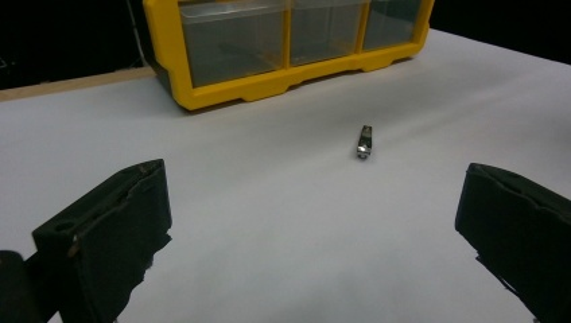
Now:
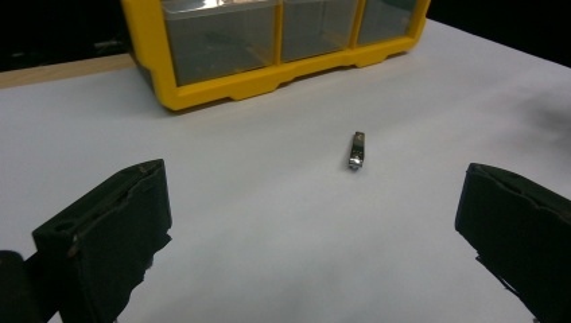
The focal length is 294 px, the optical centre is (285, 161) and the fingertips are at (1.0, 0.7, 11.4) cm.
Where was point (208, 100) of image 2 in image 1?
[221, 100]
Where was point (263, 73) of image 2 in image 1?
[273, 75]
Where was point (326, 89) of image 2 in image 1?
[334, 91]
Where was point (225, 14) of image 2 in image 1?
[238, 18]
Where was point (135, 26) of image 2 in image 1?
[156, 29]
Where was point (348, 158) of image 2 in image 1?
[357, 147]
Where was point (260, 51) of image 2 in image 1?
[270, 57]
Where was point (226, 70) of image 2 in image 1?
[239, 74]
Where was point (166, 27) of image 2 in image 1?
[183, 31]
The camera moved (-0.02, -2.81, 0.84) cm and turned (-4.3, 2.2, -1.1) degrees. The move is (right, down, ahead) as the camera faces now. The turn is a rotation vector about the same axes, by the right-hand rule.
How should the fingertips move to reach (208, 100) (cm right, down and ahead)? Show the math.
In image 1: (221, 100)
Lens distortion: small
Without the rotation = (221, 100) rotated by (4.3, -2.2, 1.1) degrees = (209, 75)
Parallax in y = 75 - 100 = -25 px
Pixels from centre = 75 - 161 = -86 px
Depth = (focal length * move down - pixels from centre * move ahead) / parallax = (294 * (-2.81) - (-86) * 0.84) / (-25) = (-826.14 - (-72.24)) / (-25) = -753.9 / (-25) = 30.2 cm
Right of the camera ~ -8.0 cm
Down from the camera ~ -6.4 cm
Offset = (right, down, depth) - fingertips = (-8.0, -6.4, 30.2) - (1.0, 0.7, 11.4) = (-9.0, -7.1, 18.8) cm
Would closing now pinch that exact spot? no
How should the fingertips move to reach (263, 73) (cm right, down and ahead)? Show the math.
In image 1: (273, 75)
Lens distortion: small
Without the rotation = (273, 75) rotated by (4.3, -2.2, 1.1) degrees = (263, 50)
Parallax in y = 50 - 73 = -23 px
Pixels from centre = 50 - 161 = -111 px
Depth = (focal length * move down - pixels from centre * move ahead) / parallax = (294 * (-2.81) - (-111) * 0.84) / (-23) = (-826.14 - (-93.24)) / (-23) = -732.9 / (-23) = 31.9 cm
Right of the camera ~ -2.4 cm
Down from the camera ~ -9.7 cm
Offset = (right, down, depth) - fingertips = (-2.4, -9.7, 31.9) - (1.0, 0.7, 11.4) = (-3.4, -10.4, 20.5) cm
Would closing now pinch that exact spot? no
